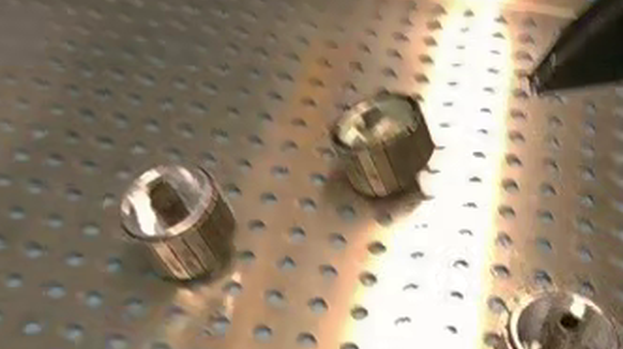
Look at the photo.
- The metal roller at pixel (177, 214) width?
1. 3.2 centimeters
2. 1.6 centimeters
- 1
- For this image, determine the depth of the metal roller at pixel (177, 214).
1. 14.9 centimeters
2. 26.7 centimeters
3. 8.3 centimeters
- 2
